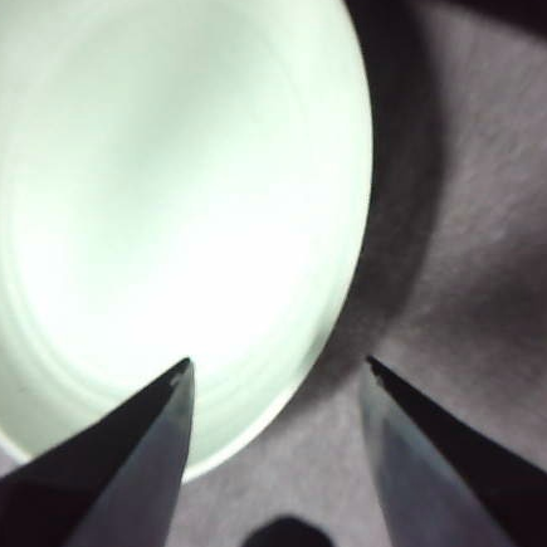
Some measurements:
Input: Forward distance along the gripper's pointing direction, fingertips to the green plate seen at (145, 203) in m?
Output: Approximately 0.096 meters.
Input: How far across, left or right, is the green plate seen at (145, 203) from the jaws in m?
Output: Left by 0.050 meters.
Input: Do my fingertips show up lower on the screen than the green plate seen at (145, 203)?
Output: Yes.
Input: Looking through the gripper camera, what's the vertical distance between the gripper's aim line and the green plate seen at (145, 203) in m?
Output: Up by 0.018 meters.
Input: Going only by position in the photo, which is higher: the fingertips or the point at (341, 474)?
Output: The fingertips.
